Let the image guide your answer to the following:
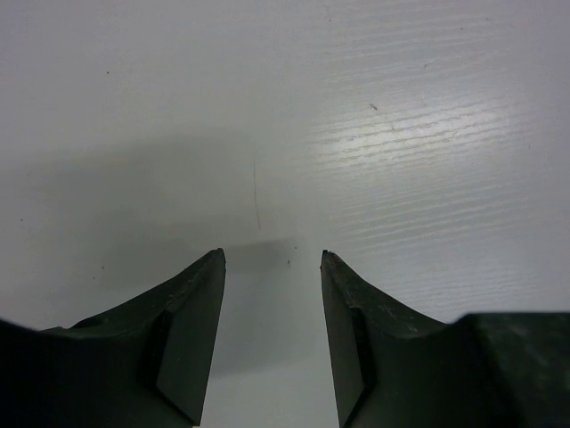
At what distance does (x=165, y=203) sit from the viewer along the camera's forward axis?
0.598 ft

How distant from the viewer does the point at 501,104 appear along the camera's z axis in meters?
0.18

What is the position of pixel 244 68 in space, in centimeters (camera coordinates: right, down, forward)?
(-2.2, -7.3, 17.4)

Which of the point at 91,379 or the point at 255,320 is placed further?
the point at 255,320

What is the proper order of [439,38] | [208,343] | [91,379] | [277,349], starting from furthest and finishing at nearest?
[277,349] → [439,38] → [208,343] → [91,379]

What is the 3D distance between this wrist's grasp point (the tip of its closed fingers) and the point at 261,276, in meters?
0.04

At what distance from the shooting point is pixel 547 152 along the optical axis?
0.19 m

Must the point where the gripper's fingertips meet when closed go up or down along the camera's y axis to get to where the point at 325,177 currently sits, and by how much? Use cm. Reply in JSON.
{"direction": "up", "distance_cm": 3.8}

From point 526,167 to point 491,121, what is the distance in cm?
3.2

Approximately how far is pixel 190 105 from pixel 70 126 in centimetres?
6.1

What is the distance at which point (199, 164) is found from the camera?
18.0 cm

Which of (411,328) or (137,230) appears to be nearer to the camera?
(411,328)

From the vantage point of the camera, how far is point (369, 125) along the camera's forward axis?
18.1cm

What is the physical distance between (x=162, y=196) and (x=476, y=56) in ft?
0.58

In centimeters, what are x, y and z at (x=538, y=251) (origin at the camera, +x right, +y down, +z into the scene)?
(14.1, 2.1, 19.5)

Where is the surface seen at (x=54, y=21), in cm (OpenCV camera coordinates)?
(-11.3, -9.3, 16.8)

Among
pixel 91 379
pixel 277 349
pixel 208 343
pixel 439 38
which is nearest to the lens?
pixel 91 379

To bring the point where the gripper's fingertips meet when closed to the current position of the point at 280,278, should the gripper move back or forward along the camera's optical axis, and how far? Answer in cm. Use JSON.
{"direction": "forward", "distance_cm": 4.2}

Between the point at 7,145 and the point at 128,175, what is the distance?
6.2 cm

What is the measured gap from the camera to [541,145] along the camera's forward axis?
18.6 centimetres

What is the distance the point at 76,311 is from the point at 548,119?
275 millimetres

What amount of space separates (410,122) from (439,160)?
26 mm

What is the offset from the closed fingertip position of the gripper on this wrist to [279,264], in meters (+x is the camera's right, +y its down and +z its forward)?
(0.002, 0.009, 0.040)

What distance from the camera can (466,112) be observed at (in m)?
0.18

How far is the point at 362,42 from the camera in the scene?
174 mm

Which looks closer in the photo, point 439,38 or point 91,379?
point 91,379

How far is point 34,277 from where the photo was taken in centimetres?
18.5
